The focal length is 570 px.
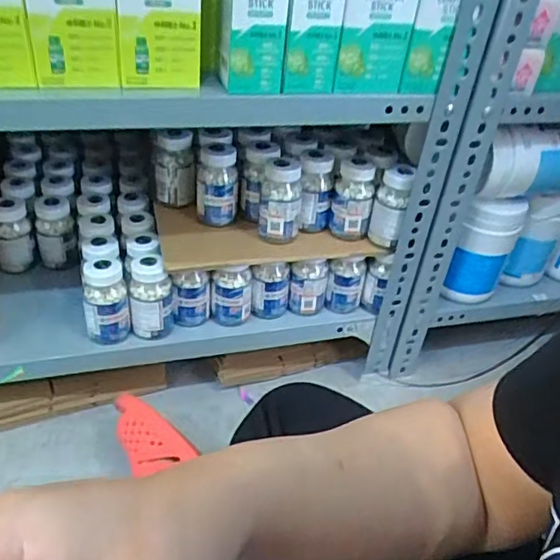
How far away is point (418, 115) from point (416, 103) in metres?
0.015

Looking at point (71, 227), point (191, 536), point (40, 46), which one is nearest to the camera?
point (191, 536)

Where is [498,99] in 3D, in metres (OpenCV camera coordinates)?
(0.233, -0.192, 0.602)

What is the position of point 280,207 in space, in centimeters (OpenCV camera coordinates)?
(0.0, -8.4, 65.6)

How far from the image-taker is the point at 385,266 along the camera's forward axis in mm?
723

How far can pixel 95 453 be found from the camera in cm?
69.1

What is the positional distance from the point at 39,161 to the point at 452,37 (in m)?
0.610

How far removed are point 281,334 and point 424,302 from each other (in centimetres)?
20.2

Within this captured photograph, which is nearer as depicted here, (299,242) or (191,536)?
(191,536)

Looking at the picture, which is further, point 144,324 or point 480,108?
point 144,324

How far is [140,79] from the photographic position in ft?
1.658

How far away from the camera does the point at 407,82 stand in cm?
56.8

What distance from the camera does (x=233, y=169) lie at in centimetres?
68.0

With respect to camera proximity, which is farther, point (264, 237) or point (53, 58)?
point (264, 237)

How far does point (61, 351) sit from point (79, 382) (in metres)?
0.094

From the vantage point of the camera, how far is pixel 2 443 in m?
0.687

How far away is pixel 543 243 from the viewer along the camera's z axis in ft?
2.674

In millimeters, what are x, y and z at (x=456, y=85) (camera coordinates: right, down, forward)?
(183, -201, 583)

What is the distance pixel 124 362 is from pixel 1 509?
51.8 centimetres

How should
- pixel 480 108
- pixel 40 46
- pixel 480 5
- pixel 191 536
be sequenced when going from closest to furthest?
1. pixel 191 536
2. pixel 40 46
3. pixel 480 5
4. pixel 480 108

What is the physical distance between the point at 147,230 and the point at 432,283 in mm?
376

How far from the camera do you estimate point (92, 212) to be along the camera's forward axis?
28.54 inches

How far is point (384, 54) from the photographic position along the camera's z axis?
0.548 meters
